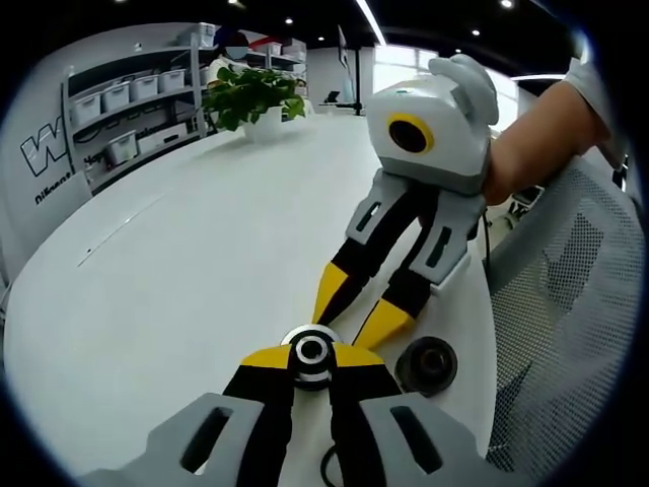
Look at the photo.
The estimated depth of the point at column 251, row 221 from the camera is 26.8 cm.
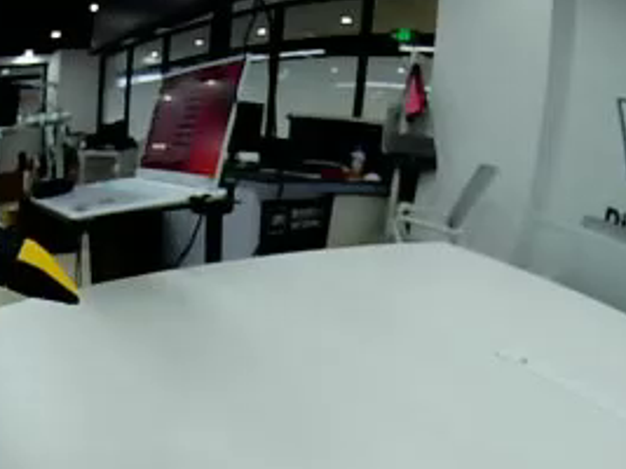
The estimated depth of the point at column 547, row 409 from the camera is 46.0 cm.
